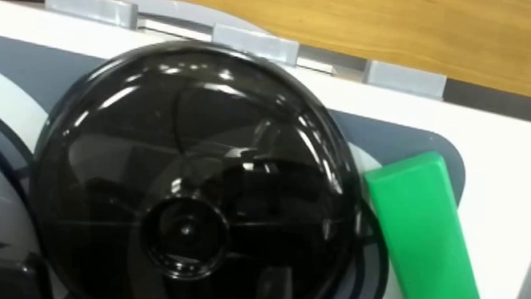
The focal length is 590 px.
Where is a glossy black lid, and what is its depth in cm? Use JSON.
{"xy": [196, 187], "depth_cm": 20.9}
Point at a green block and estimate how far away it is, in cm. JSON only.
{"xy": [410, 185], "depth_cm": 21.2}
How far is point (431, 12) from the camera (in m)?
0.697
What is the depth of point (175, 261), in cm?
20.8
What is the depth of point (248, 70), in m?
0.202
